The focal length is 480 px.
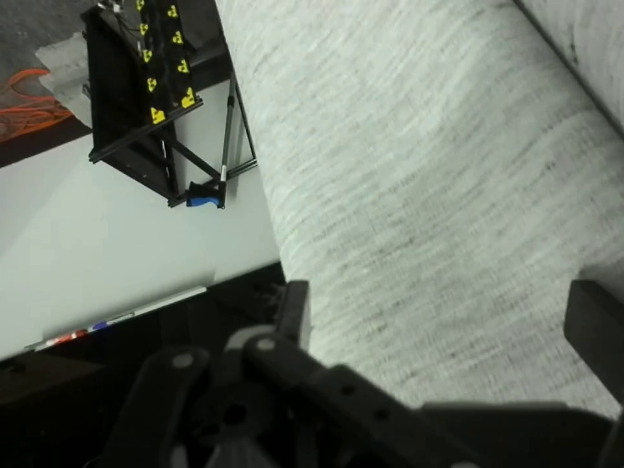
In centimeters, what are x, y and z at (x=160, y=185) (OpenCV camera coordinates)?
(-54.6, -17.5, 176.4)

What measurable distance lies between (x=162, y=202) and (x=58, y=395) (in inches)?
29.86

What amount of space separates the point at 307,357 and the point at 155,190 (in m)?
1.734

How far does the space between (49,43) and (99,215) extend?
69.6cm

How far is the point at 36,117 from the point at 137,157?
87.1cm

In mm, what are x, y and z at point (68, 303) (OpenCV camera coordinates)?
(-895, 259, 1826)

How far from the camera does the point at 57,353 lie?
1.767 m

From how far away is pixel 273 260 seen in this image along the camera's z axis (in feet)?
5.343

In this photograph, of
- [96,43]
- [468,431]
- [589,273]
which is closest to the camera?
[468,431]

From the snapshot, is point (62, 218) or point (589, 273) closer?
point (589, 273)

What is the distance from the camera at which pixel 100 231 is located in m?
1.910

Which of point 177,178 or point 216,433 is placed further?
point 177,178

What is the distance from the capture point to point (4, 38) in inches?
73.89

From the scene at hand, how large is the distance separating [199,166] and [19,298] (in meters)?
0.909

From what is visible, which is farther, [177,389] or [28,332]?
[28,332]

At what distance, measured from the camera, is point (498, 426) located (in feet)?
0.288

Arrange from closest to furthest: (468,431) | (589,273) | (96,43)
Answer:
(468,431), (589,273), (96,43)

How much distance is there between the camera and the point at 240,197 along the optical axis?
1762 mm

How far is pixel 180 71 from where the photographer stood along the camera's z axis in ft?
4.852

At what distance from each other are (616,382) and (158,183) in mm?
1769

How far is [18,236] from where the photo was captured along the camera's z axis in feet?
6.697

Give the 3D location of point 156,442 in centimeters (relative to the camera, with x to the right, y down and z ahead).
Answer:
(-2.7, 3.7, 8.6)

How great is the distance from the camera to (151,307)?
170.3 centimetres
